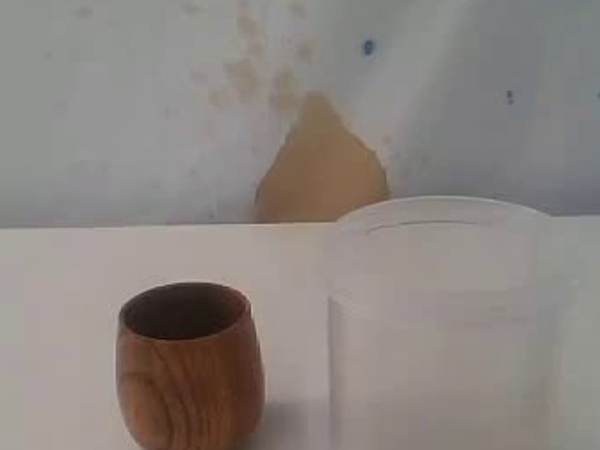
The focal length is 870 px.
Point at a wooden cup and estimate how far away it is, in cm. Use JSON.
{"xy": [191, 376], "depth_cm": 40.4}
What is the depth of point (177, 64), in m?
0.67
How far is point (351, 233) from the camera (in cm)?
34.6
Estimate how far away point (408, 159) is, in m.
0.69
